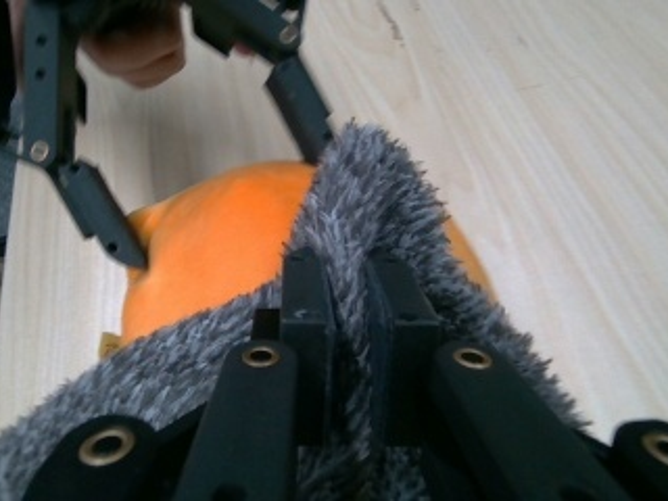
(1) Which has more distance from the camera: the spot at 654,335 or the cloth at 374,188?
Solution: The spot at 654,335 is further.
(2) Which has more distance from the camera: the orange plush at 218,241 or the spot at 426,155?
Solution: The spot at 426,155 is further.
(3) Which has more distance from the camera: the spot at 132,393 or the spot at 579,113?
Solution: The spot at 579,113 is further.
